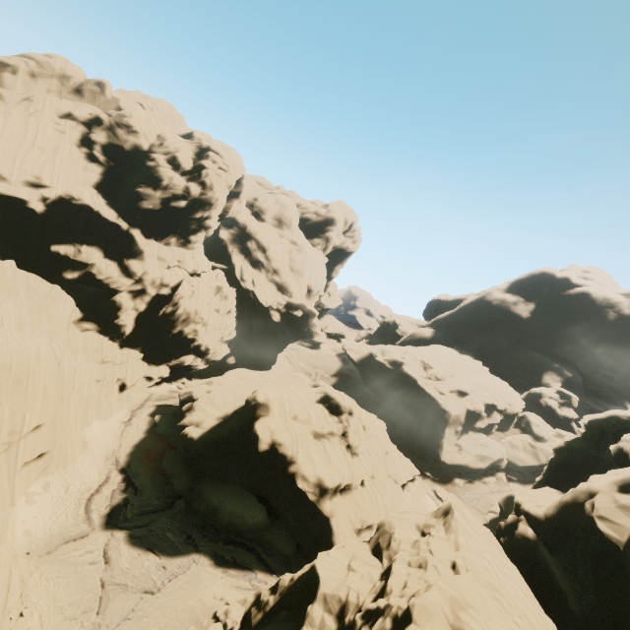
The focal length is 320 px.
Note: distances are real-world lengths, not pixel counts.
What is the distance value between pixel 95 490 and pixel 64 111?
156ft

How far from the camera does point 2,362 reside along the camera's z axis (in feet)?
77.0

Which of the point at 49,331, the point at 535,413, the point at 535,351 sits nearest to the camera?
the point at 49,331

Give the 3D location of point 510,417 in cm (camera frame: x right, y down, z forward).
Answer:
(3582, 1886, 5775)

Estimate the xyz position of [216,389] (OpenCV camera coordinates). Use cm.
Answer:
(-1190, 894, 3791)

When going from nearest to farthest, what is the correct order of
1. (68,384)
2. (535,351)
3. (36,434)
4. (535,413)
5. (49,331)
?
(36,434) → (68,384) → (49,331) → (535,413) → (535,351)

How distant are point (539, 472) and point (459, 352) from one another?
30486mm

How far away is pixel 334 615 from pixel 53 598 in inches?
658

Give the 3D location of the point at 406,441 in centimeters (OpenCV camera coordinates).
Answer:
(1630, 2264, 5638)

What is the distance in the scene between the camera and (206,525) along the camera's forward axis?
87.1 feet

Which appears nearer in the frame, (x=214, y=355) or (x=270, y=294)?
(x=214, y=355)

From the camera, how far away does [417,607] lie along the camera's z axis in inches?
511

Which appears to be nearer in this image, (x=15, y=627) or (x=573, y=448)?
(x=15, y=627)

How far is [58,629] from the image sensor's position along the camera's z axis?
56.9ft

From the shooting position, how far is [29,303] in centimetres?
3231

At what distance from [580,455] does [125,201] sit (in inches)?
2427

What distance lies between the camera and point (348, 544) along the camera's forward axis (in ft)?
67.2

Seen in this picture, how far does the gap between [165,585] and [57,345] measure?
2297 centimetres

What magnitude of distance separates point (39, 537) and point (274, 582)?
16612 millimetres

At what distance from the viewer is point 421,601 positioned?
13133mm

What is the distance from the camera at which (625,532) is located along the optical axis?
17.8m

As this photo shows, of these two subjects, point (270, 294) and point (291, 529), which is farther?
point (270, 294)

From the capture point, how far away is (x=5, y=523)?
20500mm
